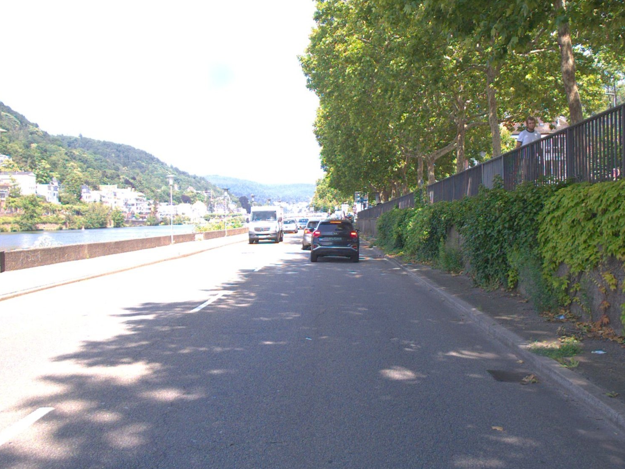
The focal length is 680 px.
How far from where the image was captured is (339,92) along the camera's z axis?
36.4m

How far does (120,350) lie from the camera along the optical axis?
317 inches

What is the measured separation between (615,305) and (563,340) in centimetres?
100

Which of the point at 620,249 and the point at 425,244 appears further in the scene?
the point at 425,244

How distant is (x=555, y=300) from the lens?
10.2 meters

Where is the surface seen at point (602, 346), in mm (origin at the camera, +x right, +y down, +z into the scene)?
(3286, 1211, 7591)

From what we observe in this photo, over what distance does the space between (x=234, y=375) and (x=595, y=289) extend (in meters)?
5.05

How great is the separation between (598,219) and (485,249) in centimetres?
444

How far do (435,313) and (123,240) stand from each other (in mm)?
23554

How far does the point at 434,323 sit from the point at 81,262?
60.4ft

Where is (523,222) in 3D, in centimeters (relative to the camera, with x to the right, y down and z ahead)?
(342, -19, 1091)

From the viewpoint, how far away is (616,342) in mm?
7598

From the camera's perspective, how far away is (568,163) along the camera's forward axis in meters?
10.5

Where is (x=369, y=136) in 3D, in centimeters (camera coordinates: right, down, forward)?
(326, -537, 3901)

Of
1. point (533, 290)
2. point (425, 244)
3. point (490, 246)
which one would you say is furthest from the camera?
point (425, 244)

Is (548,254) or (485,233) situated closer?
(548,254)

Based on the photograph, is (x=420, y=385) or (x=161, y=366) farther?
(x=161, y=366)

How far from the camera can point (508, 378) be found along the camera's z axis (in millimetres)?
6951

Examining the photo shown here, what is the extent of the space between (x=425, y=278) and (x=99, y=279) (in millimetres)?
8851

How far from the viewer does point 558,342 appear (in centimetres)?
776

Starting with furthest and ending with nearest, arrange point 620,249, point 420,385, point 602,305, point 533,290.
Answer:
point 533,290 > point 602,305 > point 620,249 > point 420,385

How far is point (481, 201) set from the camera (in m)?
14.3

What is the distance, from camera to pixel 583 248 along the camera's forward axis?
9051 mm
